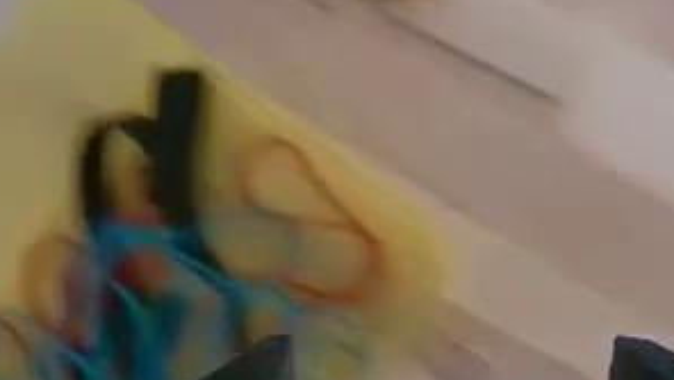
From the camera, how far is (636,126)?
0.903 ft

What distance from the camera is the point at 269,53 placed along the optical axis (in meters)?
0.322

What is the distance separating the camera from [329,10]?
0.317 metres

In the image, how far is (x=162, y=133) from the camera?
0.309 m

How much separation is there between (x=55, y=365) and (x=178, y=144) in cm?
11.3

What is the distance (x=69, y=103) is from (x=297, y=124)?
0.110 m

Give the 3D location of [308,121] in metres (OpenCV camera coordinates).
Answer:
(-0.011, -0.028, 0.313)

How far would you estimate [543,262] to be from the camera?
278 millimetres

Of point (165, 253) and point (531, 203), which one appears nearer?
point (531, 203)

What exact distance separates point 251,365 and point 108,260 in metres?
0.246

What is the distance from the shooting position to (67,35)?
0.352m

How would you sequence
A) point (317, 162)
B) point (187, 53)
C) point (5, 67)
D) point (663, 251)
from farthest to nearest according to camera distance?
point (5, 67)
point (187, 53)
point (317, 162)
point (663, 251)

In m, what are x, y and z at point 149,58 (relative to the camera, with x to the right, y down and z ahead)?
(-0.081, -0.057, 0.338)

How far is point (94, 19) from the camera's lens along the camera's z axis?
349mm

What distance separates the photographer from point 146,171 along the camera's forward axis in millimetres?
319

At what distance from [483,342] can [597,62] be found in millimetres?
116

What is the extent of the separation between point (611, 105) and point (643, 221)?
0.151ft

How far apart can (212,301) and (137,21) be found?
0.131 meters

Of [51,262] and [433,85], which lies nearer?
[433,85]

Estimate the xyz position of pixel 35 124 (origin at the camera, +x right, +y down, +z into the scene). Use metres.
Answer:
(-0.136, -0.029, 0.351)

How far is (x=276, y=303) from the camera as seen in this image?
0.303 m

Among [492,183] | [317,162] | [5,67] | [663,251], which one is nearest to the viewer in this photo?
[663,251]

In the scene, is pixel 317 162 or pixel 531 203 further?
pixel 317 162
